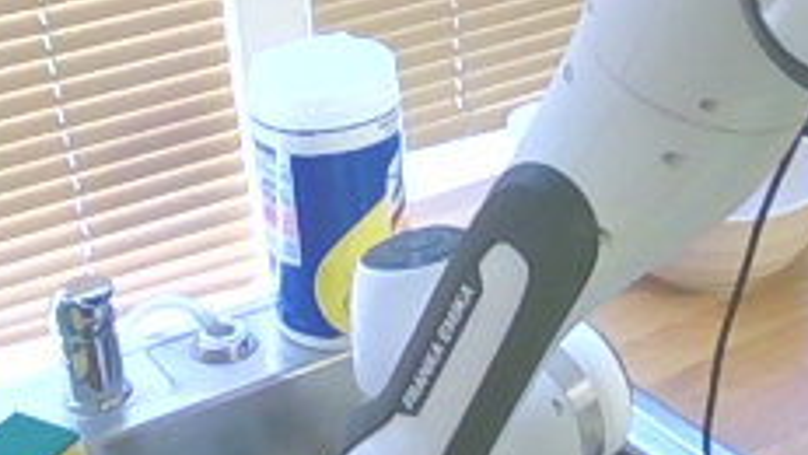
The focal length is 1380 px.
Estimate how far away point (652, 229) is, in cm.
60.2
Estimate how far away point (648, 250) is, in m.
0.610
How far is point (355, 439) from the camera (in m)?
0.705
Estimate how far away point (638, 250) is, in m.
0.606
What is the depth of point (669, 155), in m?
0.588
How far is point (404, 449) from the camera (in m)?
0.679
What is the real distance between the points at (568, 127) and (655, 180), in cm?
4.5
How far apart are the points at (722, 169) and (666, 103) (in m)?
0.041
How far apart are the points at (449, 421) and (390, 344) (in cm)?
13.7
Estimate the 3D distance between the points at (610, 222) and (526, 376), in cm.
8.6
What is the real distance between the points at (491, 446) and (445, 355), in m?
0.050
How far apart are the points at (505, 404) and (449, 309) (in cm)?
5.0
